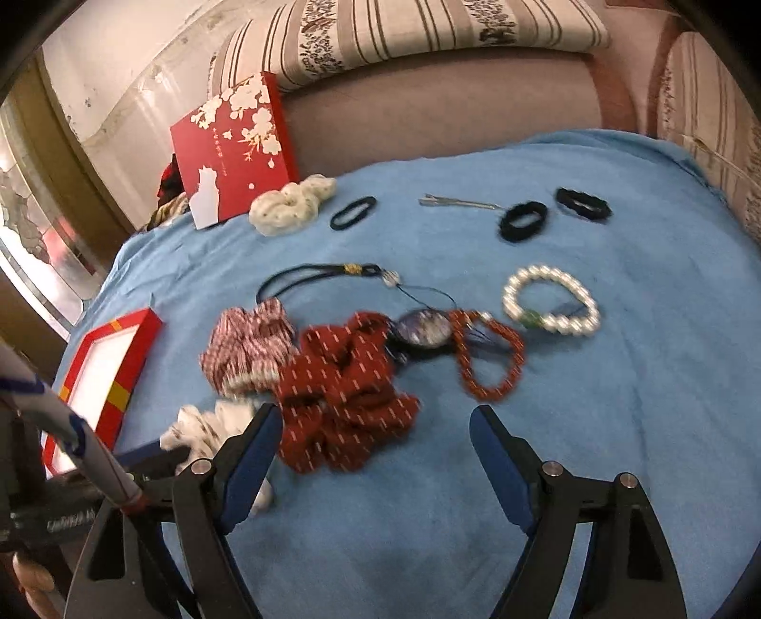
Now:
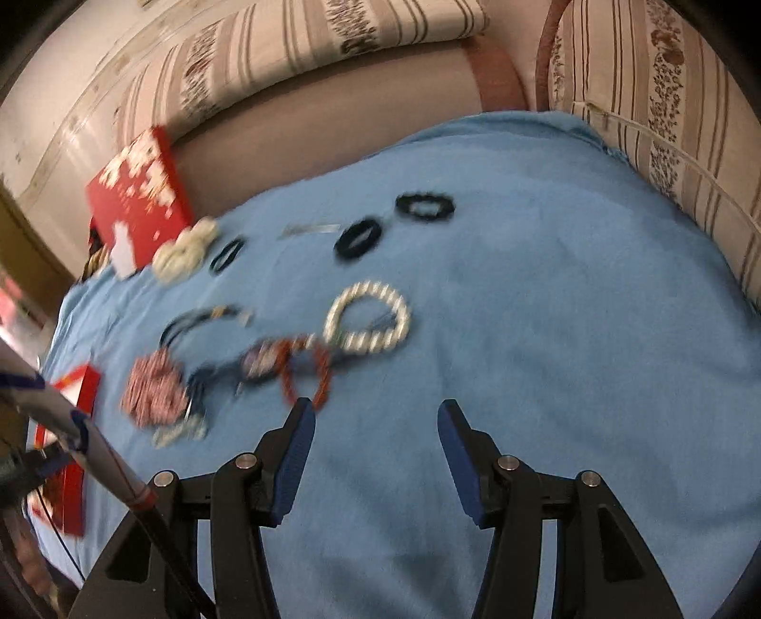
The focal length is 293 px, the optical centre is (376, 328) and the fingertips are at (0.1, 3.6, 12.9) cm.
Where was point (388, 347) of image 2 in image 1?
[589, 333]
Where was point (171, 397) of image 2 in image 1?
[284, 359]
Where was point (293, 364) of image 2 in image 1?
[470, 338]
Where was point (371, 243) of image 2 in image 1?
[537, 228]
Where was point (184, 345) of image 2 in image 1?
[301, 300]
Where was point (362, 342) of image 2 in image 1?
[565, 323]
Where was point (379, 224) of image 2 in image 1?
[542, 211]
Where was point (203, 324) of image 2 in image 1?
[327, 280]
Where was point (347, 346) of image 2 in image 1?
[548, 325]
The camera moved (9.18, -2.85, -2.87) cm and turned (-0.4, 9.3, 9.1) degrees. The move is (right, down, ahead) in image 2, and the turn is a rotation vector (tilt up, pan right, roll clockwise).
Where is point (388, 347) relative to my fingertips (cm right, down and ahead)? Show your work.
Match in image 1: (589, 333)
Lens distortion: too large to triangulate
Depth by eye ≈ 19.3 cm
Right of the camera = (x − centre x) × depth / focal length = (388 − 376) × 19.3 / 293 = 0.8 cm
Down from the camera = (y − centre y) × depth / focal length = (347 − 328) × 19.3 / 293 = 1.3 cm
From the fingertips = (right, down, depth) − fingertips = (0.8, 1.3, 19.3) − (0.1, 3.6, 12.9) = (0.7, -2.3, 6.4) cm
Between the fingers? no
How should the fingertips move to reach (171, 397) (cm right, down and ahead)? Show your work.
Match in image 1: (284, 359)
Lens distortion: too large to triangulate
Depth by eye ≈ 20.5 cm
Right of the camera ≈ -17.8 cm
Down from the camera ≈ 6.1 cm
From the fingertips = (right, down, depth) − fingertips = (-17.8, 6.1, 20.5) − (0.1, 3.6, 12.9) = (-17.9, 2.5, 7.6) cm
Between the fingers? no
